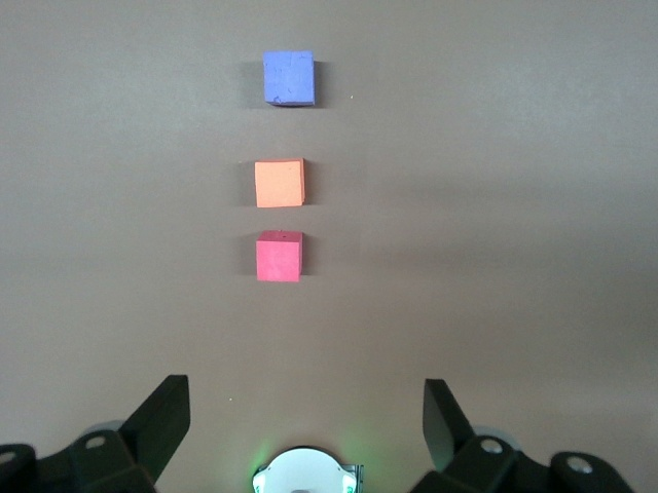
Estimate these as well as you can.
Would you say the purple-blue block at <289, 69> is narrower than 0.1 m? Yes
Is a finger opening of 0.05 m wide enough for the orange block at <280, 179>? No
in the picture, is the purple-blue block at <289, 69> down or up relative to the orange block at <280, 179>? Up
